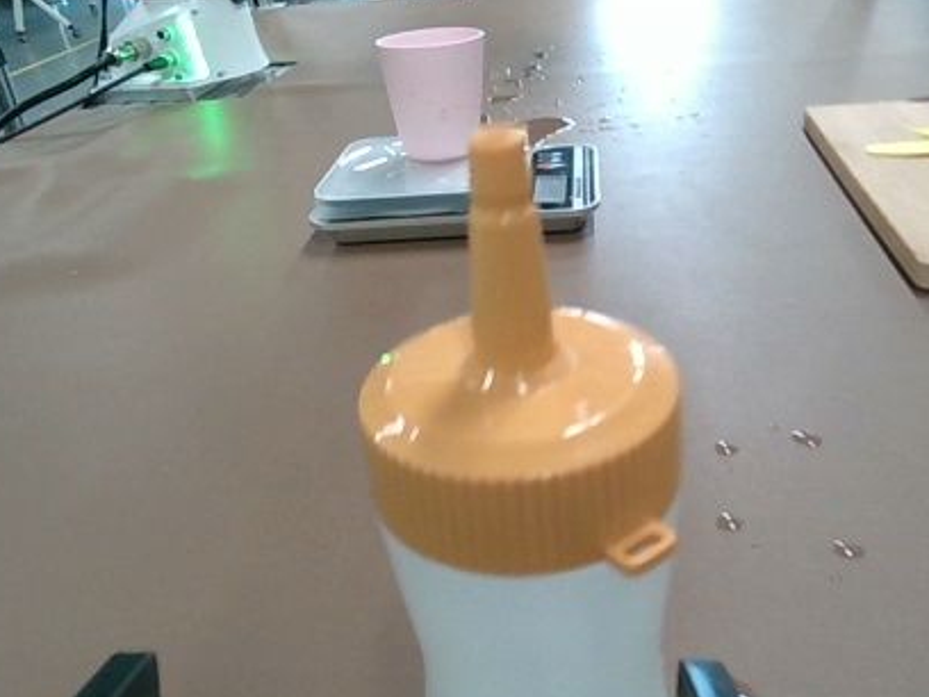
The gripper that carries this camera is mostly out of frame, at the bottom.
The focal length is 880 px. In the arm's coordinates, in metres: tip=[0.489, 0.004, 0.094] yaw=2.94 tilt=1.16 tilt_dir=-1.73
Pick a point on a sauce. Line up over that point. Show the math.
Sauce: pixel (522, 468)
Where the gripper would land: (425, 677)
Offset right in the picture ≈ 0.022 m
Offset up in the picture ≈ -0.013 m (as if seen from straight overhead; perspective puts the point's pixel above the landing spot)
Picture right, in the arm's axes = (cos(yaw), sin(yaw)) = (cos(2.94), sin(2.94)) = (-0.980, 0.200)
Picture up, in the arm's axes = (-sin(yaw), cos(yaw)) = (-0.200, -0.980)
Move = offset right × picture right + offset up × picture up = 0.022 × (-0.980, 0.200) + (-0.013) × (-0.200, -0.980) = (-0.019, 0.017) m
Target = tip + move = (0.489, 0.004) + (-0.019, 0.017) = (0.470, 0.021) m
Length of the move = √((-0.019)² + 0.017²) = 0.025 m
Already lined up (within 0.02 m)? 0.025 ≥ 0.02, so no
